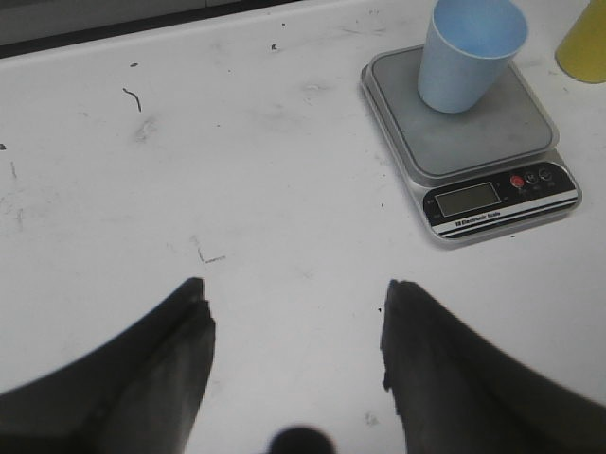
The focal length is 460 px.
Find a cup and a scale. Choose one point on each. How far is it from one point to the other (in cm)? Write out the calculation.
Cup: at (474, 35), depth ≈ 40.0 cm
Scale: at (485, 172), depth ≈ 41.4 cm
Difference across the image ≈ 11.7 cm
Depth difference = 41.4 − 40.0 = 1.4 cm
Straight-line distance = √(difference across the image² + depth difference²) = √(11.7² + 1.4²) = 11.8 cm
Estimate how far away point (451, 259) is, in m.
0.401
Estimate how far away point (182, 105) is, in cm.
46.3
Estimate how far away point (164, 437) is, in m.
0.088
